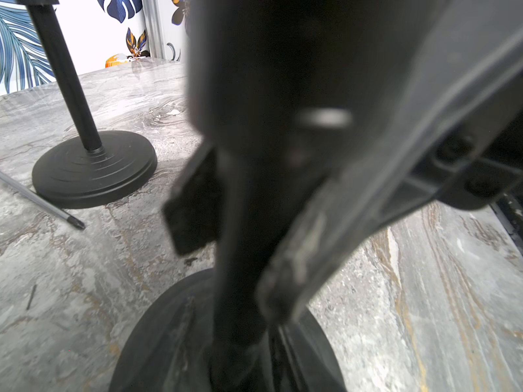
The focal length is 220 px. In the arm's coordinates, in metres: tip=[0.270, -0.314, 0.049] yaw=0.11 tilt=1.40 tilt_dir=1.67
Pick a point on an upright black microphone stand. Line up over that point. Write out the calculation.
Upright black microphone stand: at (94, 166)
Spot straight below the gripper: (231, 348)
Offset right in the picture: about -0.130 m
Offset up in the picture: about 0.131 m
Picture right, in the arm's axes = (cos(yaw), sin(yaw)) = (cos(0.11), sin(0.11)) = (0.994, 0.110)
Picture up, in the arm's axes = (-sin(yaw), cos(yaw)) = (-0.110, 0.994)
Move = offset right * picture right + offset up * picture up = -0.130 * (0.994, 0.110) + 0.131 * (-0.110, 0.994) = (-0.144, 0.116) m
Goal = tip + move = (0.270, -0.314) + (-0.144, 0.116) = (0.126, -0.198) m
Distance to move = sqrt((-0.144)^2 + 0.116^2) = 0.185 m
Lined up to begin with (within 0.02 m)? 0.185 >= 0.02, so no
